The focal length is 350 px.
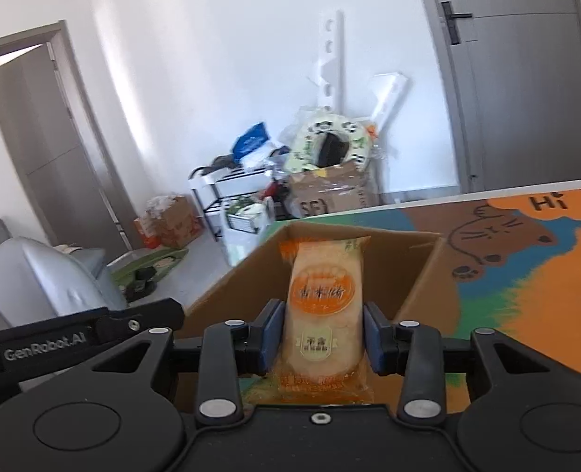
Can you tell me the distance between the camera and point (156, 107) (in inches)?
88.71

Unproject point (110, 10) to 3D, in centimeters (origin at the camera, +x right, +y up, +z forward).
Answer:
(-137.4, 163.0, 193.9)

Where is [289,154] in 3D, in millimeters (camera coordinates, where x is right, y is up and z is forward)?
(-9, 412, 1737)

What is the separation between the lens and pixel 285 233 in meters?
0.329

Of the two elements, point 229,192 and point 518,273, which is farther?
point 229,192

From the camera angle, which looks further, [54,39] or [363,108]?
[54,39]

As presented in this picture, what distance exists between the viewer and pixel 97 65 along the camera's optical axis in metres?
2.176

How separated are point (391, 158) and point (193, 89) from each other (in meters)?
1.327

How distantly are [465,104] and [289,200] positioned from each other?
45.06 inches

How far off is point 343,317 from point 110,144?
2813mm

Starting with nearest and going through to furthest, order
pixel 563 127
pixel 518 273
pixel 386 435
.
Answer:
pixel 386 435
pixel 518 273
pixel 563 127

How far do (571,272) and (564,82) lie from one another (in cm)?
172.9

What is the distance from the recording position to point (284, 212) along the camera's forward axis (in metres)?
2.110

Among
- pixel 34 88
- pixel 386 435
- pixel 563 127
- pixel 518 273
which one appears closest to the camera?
pixel 386 435

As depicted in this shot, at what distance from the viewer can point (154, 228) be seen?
2.544m

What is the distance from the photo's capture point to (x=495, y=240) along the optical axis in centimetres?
36.4

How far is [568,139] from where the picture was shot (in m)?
1.416

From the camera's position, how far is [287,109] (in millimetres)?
1942

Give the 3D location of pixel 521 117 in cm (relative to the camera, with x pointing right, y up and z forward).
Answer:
(121.2, 62.6, 147.7)

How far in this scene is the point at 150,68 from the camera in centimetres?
209.9

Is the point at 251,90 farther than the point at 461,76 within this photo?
Yes

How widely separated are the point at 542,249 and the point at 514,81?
5.244ft

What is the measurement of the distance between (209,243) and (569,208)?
7.534 ft
